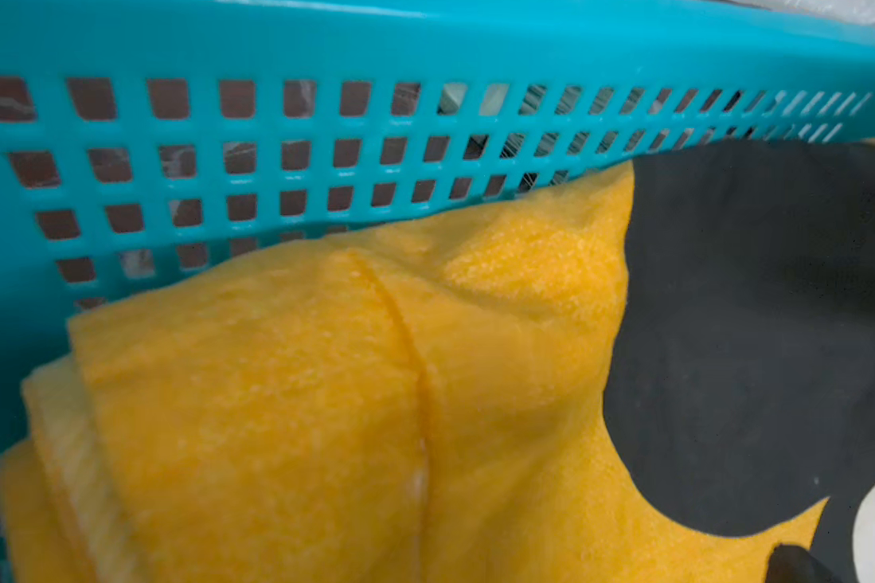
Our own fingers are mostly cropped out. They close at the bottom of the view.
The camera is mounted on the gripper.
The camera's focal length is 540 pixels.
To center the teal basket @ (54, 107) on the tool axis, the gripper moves 7.0 centimeters to the left and 7.2 centimeters up.
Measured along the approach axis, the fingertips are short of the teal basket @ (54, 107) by 2.4 centimeters.
